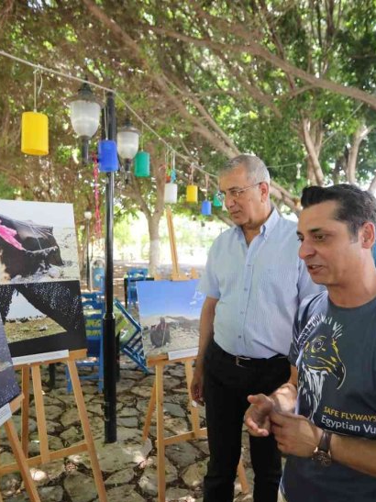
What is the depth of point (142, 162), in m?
4.914
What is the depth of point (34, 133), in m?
2.951
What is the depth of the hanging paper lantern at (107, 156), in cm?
341.4
